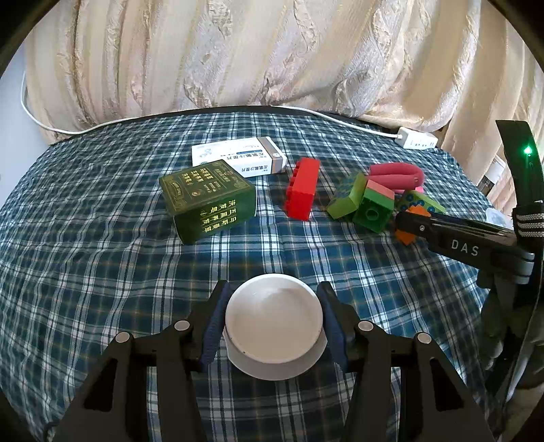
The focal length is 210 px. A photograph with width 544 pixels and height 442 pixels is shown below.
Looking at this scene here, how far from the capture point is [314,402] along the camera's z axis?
0.090 m

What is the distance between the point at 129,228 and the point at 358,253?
0.207 meters

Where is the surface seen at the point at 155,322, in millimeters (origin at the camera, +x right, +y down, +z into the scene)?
(-76, 60, 112)

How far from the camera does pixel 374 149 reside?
1.105ft

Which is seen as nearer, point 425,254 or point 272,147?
point 425,254

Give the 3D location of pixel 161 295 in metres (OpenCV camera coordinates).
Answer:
(-0.076, 0.045, 0.124)

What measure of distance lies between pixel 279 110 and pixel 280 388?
1.540 ft

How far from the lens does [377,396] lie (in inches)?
1.56

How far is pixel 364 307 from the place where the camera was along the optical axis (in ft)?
0.449

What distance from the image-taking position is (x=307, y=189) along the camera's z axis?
0.557 feet

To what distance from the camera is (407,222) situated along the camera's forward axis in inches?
6.48

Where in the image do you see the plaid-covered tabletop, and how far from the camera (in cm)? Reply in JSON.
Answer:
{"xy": [102, 272], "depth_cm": 12.5}

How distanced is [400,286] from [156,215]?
22.6 cm

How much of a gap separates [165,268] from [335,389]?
14.2 centimetres

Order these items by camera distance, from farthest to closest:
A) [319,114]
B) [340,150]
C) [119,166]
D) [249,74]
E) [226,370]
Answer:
[319,114] → [249,74] → [340,150] → [119,166] → [226,370]

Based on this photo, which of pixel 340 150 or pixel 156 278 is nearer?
pixel 156 278

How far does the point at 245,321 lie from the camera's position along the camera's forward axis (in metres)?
0.094

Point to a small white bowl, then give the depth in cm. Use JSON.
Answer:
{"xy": [274, 326], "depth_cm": 9.4}

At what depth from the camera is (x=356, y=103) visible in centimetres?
37.0
